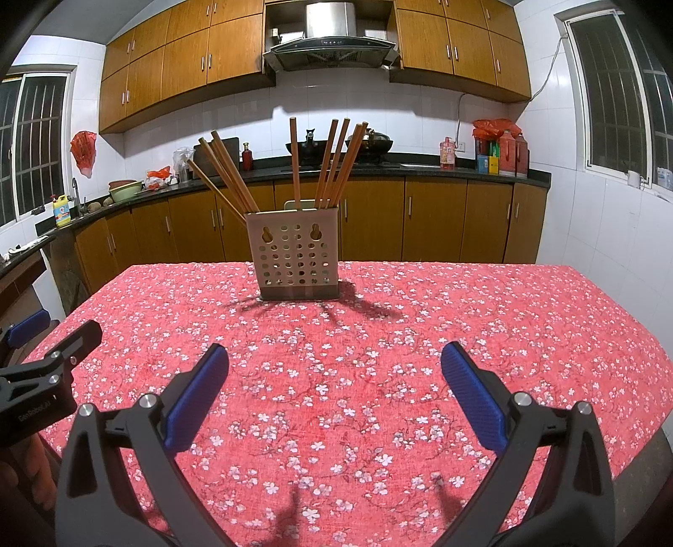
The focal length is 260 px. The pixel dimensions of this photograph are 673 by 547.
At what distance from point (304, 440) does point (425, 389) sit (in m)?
0.132

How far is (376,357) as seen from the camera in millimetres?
287

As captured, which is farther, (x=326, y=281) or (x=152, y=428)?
(x=326, y=281)

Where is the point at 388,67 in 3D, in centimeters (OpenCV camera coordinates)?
(41.6, -162.9, 152.2)

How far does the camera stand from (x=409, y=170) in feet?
4.522

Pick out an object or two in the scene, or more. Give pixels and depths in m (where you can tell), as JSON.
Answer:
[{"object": "red floral cloth", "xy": [483, 319], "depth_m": 0.337}, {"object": "perforated holder", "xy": [298, 257], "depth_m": 0.380}, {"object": "single stick", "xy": [295, 161]}]

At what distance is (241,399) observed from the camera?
0.231 metres

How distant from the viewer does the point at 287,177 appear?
54.99 inches

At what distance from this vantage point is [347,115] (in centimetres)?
172.5

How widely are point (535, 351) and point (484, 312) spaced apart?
0.371ft

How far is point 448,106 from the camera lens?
5.439 ft

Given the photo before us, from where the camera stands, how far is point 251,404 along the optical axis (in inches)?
8.94

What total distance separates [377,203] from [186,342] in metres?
1.348

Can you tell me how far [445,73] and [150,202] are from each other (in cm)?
223.6

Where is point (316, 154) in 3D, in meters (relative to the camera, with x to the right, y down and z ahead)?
(-0.123, -0.770, 1.537)

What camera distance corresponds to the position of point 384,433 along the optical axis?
0.196m

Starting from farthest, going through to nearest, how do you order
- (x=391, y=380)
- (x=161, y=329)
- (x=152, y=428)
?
(x=161, y=329) > (x=391, y=380) > (x=152, y=428)

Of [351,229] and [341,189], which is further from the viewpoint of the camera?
[351,229]
